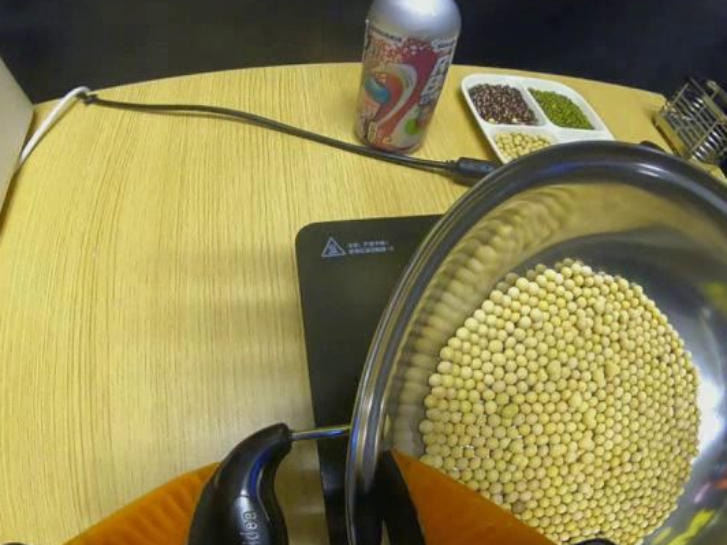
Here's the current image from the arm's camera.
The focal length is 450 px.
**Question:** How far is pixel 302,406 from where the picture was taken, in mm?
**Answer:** 194 mm

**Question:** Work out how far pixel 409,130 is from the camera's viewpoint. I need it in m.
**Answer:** 0.250 m

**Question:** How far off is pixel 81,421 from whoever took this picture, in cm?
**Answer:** 17.2 cm

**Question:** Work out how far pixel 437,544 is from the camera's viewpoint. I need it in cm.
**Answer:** 8.5 cm

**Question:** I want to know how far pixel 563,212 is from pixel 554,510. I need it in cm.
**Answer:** 15.7 cm

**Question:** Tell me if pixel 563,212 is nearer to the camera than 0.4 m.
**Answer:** yes

